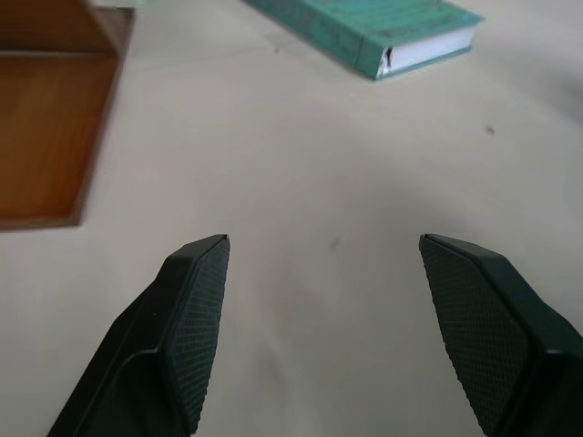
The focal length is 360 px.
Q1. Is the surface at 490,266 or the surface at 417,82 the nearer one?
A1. the surface at 490,266

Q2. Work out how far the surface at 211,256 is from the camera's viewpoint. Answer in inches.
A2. about 3.4 inches

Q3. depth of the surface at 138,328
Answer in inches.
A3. about 2.5 inches

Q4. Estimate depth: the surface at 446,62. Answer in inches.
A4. about 14.3 inches

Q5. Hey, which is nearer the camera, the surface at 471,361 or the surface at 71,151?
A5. the surface at 471,361

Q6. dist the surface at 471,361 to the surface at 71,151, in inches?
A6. about 9.3 inches

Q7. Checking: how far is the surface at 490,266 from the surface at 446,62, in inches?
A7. about 14.0 inches

